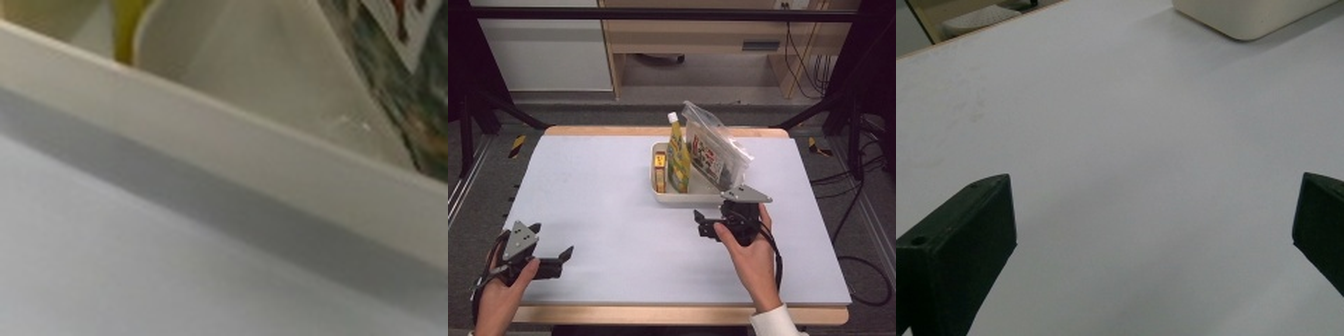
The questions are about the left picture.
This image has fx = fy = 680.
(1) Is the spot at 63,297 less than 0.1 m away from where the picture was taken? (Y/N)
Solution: N.
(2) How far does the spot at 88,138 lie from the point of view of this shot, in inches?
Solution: 9.9 in.
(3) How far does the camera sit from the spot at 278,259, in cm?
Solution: 23.1 cm.
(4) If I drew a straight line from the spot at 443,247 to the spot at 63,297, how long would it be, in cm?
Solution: 11.7 cm.
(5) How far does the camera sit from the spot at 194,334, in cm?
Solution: 21.3 cm.
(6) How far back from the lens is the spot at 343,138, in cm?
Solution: 26.1 cm.
